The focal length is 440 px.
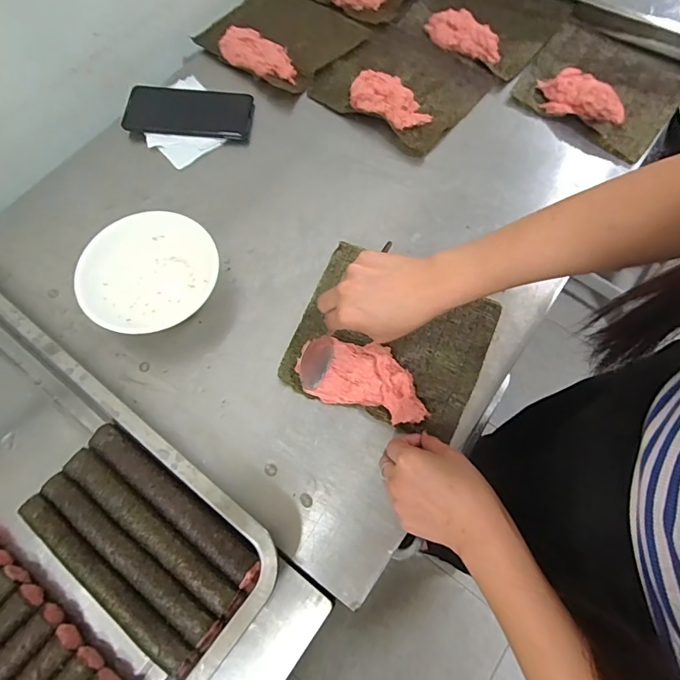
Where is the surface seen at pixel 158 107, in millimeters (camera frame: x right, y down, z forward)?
(-241, -309, 587)

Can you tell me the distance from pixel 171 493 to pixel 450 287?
30.7 cm

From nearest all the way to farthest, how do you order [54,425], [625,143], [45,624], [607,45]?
[45,624], [54,425], [625,143], [607,45]

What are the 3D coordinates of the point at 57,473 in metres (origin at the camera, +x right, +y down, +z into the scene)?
(-0.261, 0.124, 0.409)

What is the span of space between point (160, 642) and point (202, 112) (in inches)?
23.64

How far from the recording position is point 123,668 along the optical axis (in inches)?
14.79

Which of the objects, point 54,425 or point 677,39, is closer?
point 54,425

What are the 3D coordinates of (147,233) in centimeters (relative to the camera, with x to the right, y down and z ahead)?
(-21.8, -12.0, 50.0)

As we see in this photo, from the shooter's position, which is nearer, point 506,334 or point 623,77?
point 506,334

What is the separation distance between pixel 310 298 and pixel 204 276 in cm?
11.8

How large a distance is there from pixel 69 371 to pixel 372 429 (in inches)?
11.71

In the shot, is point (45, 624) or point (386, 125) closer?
point (45, 624)

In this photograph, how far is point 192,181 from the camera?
565 millimetres

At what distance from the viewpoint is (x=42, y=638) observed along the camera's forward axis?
360mm

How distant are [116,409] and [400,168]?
0.44 m

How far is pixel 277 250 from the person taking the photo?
1.740ft

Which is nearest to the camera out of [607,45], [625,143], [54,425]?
[54,425]

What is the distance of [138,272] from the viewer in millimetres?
495

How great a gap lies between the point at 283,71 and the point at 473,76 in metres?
0.27

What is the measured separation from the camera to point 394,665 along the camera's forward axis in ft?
3.25

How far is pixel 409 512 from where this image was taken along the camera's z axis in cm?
36.7

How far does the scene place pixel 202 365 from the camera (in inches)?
18.64

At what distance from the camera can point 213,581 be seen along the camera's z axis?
0.37m
